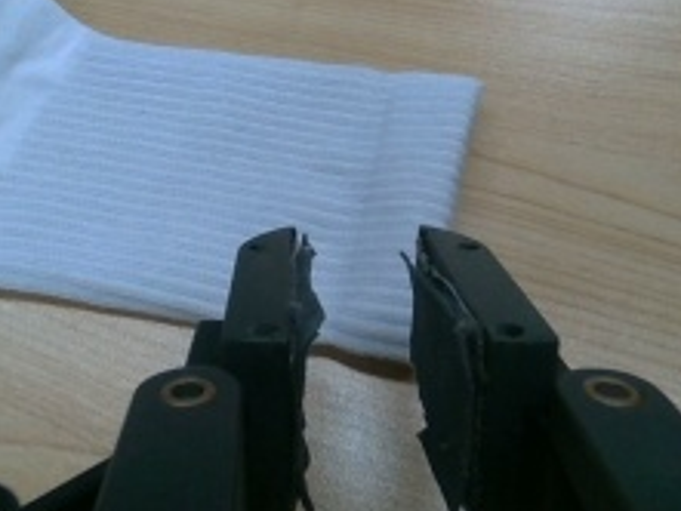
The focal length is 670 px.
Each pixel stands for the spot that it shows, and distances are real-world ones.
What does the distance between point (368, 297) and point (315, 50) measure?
0.243ft

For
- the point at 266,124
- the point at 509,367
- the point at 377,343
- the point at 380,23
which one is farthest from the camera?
the point at 380,23

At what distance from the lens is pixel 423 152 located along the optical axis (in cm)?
15.2

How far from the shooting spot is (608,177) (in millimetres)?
157

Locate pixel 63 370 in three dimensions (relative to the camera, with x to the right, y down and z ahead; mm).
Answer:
(-58, 24, 138)

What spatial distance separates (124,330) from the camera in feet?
0.462

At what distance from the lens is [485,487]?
0.077 meters

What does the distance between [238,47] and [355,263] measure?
7.3cm

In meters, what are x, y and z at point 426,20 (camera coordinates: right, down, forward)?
(0.023, -0.063, 0.180)

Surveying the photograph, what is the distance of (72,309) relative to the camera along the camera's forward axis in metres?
0.144

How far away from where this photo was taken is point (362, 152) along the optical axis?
155 mm

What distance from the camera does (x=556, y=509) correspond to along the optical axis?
74 millimetres

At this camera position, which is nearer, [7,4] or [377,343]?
[377,343]

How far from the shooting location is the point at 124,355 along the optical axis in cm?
13.9

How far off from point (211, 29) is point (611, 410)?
14.9 centimetres

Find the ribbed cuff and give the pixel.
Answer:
(112,167)

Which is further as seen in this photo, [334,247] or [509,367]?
[334,247]
